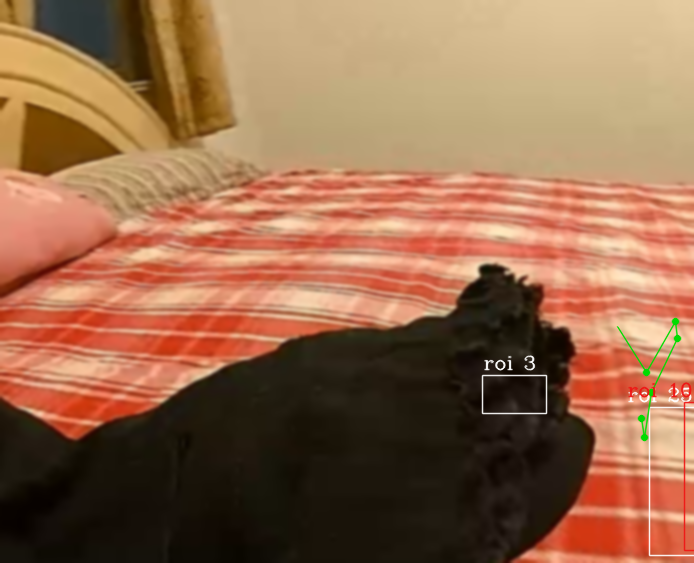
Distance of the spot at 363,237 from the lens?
0.87 meters
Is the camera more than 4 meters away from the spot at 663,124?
no
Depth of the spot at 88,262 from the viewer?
0.87 meters
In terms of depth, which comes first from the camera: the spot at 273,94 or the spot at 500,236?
the spot at 500,236
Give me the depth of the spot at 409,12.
2.04 meters
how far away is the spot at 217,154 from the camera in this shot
1.46 meters
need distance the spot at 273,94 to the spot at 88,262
1.46 meters
